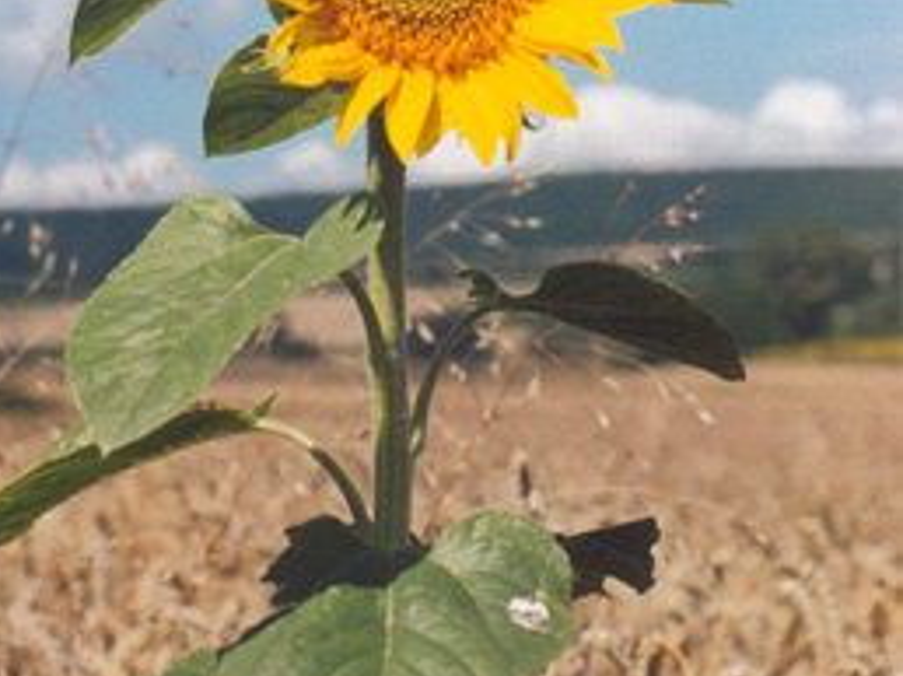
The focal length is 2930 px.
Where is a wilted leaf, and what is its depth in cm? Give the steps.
Pixel: (617, 313)
Edges: (463, 271), (736, 348)
Apparent size = √((736 - 463)² + (348 - 271)²) = 284 px
Physical size ≈ 10.7 cm
Distance from the camera = focal length × physical size / apparent size = 2930 × 10.7 / 284 = 110.4 cm
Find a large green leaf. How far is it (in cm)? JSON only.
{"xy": [407, 670], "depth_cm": 101.6}
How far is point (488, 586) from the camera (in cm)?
104.7
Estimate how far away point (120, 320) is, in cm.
106.7
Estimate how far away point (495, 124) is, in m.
1.104
